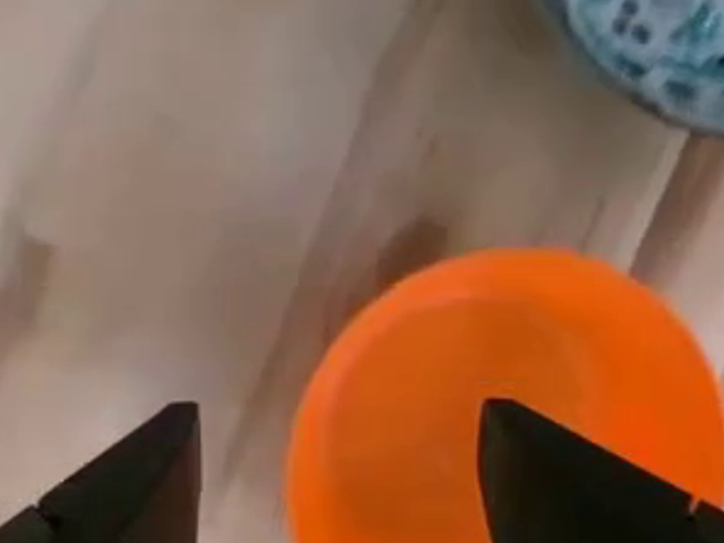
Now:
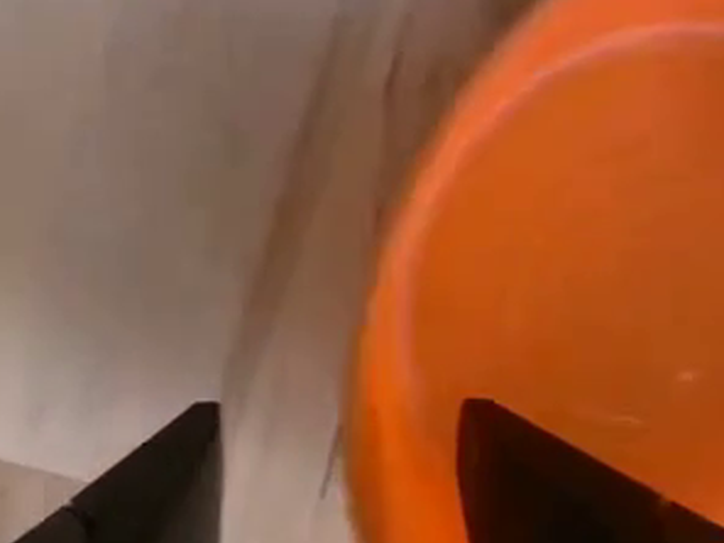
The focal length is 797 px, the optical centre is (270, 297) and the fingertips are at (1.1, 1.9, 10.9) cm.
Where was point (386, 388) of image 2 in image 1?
[313, 469]
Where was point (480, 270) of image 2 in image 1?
[367, 406]
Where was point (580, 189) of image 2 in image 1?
[420, 367]
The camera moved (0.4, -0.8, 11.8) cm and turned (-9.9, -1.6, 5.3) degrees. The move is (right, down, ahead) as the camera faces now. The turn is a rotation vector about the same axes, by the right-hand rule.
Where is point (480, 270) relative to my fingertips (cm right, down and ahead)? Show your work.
Match in image 1: (367, 406)
Lens distortion: small
With the camera's turn undone = (367, 406) rotated by (9.9, 1.6, -5.3) degrees = (392, 258)
Parallax in x = 392 - 480 = -88 px
Pixels from centre = 392 - 270 = 122 px
Depth = (focal length * move right - pixels from centre * move ahead) / parallax = (797 * 0.4 - 122 * 11.8) / (-88) = (318.8 - 1439.6) / (-88) = -1120.8 / (-88) = 12.7 cm
Right of the camera = (x - centre x) * depth / focal length = (480 - 270) * 12.7 / 797 = 3.3 cm
Down from the camera = (y - centre y) * depth / focal length = (270 - 297) * 12.7 / 797 = -0.4 cm
Offset = (right, down, depth) - fingertips = (3.3, -0.4, 12.7) - (1.1, 1.9, 10.9) = (2.2, -2.3, 1.8) cm
Would closing now pinch that exact spot? no
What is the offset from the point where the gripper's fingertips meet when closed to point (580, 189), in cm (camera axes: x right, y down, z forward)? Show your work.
Match in image 1: (420, 367)
Lens distortion: small
With the camera's turn undone = (420, 367) rotated by (9.9, 1.6, -5.3) degrees = (443, 214)
Parallax in x = 443 - 580 = -137 px
Pixels from centre = 443 - 270 = 173 px
Depth = (focal length * move right - pixels from centre * move ahead) / parallax = (797 * 0.4 - 173 * 11.8) / (-137) = (318.8 - 2041.4) / (-137) = -1722.6 / (-137) = 12.6 cm
Right of the camera = (x - centre x) * depth / focal length = (580 - 270) * 12.6 / 797 = 4.9 cm
Down from the camera = (y - centre y) * depth / focal length = (189 - 297) * 12.6 / 797 = -1.7 cm
Offset = (right, down, depth) - fingertips = (4.9, -1.7, 12.6) - (1.1, 1.9, 10.9) = (3.8, -3.6, 1.7) cm
Would closing now pinch that exact spot? no
